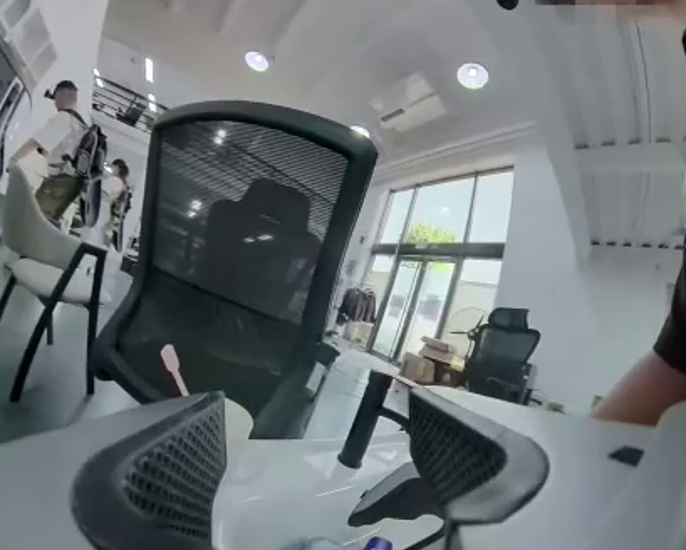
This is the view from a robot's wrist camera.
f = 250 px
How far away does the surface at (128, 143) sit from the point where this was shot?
Maybe 151.5 inches.
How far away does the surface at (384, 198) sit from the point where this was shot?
Maybe 260.3 inches.
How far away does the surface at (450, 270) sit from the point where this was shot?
Maybe 185.4 inches.
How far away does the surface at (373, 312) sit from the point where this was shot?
Maybe 217.3 inches.
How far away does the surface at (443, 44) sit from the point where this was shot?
Maybe 120.7 inches.
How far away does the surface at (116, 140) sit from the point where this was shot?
Maybe 143.9 inches.
